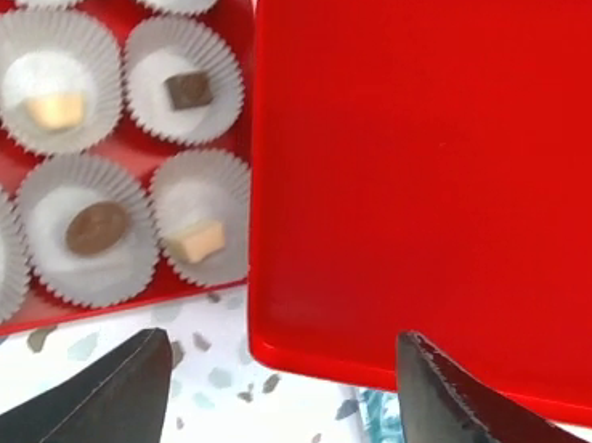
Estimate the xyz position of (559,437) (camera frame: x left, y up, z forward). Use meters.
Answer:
(-0.035, -0.029, 0.081)

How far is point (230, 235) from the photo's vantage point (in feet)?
1.238

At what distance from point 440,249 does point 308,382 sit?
0.698ft

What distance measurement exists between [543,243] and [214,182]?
215 mm

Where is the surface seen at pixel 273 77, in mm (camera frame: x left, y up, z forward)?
(7, 43, 191)

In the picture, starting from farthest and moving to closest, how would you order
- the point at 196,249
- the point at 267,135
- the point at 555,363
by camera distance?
the point at 196,249
the point at 555,363
the point at 267,135

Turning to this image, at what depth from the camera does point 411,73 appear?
0.184m

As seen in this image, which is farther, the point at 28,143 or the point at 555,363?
the point at 28,143

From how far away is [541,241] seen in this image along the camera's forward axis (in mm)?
213

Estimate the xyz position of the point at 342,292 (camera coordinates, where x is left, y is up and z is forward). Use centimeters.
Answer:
(-1.8, -2.8, 24.2)

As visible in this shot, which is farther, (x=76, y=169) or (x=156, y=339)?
(x=76, y=169)

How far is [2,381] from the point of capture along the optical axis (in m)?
0.324

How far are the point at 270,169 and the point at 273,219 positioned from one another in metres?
0.021

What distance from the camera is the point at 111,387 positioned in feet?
0.339

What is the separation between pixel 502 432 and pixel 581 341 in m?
0.175

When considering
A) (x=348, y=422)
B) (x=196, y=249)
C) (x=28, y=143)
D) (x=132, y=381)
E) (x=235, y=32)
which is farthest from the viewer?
(x=348, y=422)

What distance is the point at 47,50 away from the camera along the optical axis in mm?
350

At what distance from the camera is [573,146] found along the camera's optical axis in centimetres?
18.9

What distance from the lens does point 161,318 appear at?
0.367 meters

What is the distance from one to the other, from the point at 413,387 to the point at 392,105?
0.319ft

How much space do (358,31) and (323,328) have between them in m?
0.125

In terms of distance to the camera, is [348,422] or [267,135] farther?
[348,422]

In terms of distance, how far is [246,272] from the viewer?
36.9 cm
